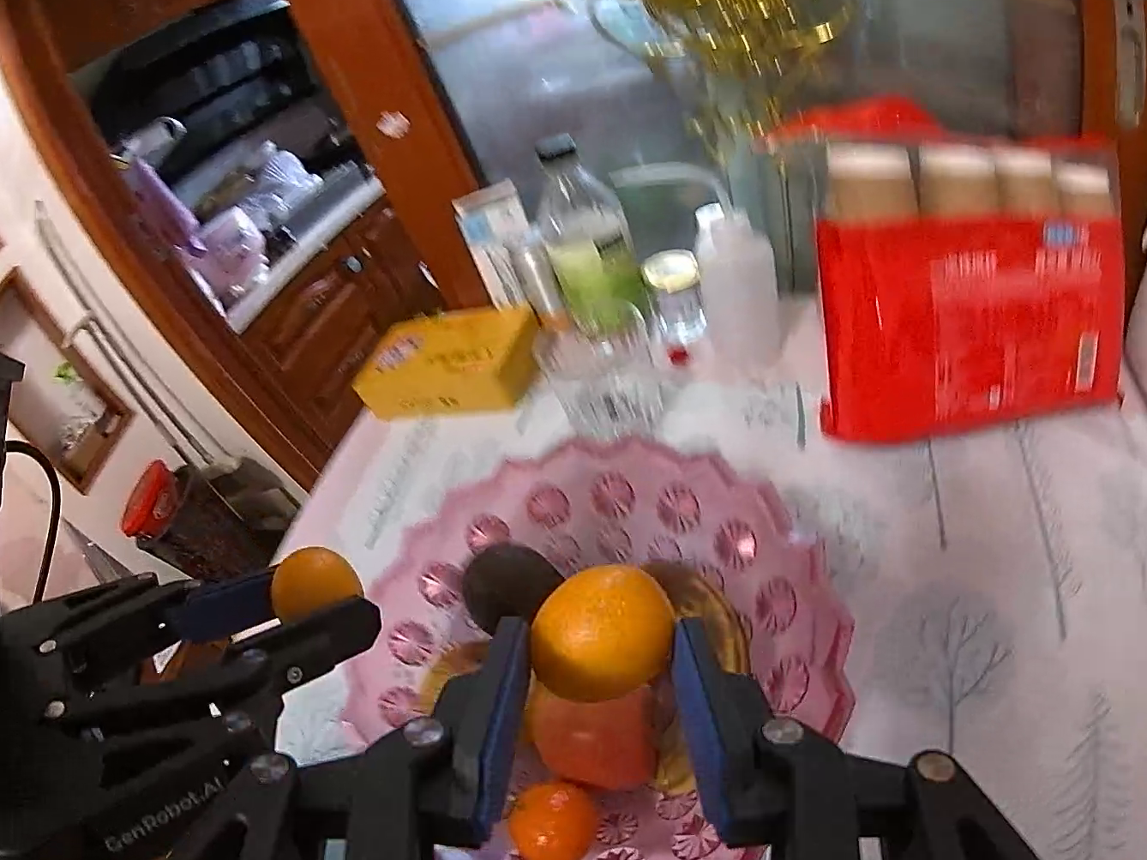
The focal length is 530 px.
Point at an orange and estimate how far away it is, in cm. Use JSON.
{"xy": [605, 630], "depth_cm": 10.9}
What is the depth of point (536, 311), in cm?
49.0
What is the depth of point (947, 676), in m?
0.241
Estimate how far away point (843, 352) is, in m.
0.303
